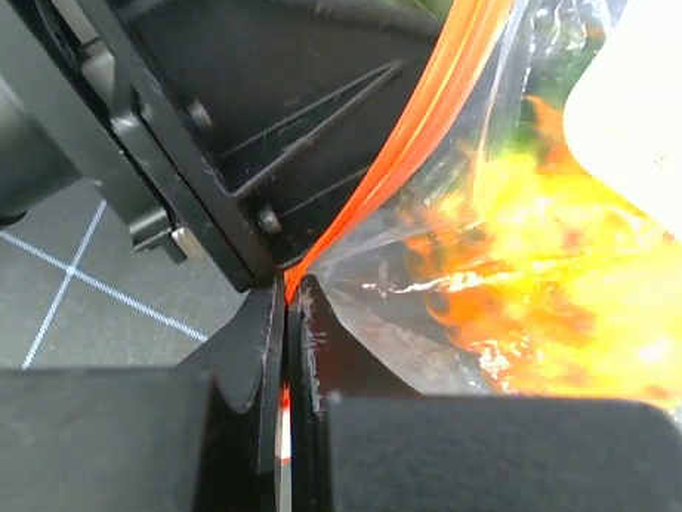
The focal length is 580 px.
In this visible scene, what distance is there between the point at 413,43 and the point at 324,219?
0.148 ft

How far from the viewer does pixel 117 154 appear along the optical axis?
11.6cm

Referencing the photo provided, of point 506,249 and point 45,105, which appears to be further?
point 506,249

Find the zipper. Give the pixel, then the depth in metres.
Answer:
(466, 43), 0.128 metres

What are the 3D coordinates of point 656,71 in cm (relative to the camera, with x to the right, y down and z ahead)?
(12.0, -7.1, 22.5)

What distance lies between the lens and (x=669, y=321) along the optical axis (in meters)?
0.232

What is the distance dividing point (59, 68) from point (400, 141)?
74 mm

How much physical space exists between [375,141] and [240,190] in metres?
0.035

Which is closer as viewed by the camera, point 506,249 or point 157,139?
point 157,139

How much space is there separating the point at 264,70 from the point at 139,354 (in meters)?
0.176

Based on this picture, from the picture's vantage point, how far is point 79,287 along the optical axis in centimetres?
25.8

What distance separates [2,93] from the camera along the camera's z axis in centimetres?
11.4

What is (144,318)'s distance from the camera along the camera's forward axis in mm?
254

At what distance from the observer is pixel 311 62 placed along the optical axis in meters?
0.119

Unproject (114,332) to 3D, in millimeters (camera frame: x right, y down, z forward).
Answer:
(-102, 34, 255)

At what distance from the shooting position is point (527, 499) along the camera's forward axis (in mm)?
32

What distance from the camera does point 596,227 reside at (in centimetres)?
22.6

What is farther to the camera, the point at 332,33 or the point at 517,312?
the point at 517,312
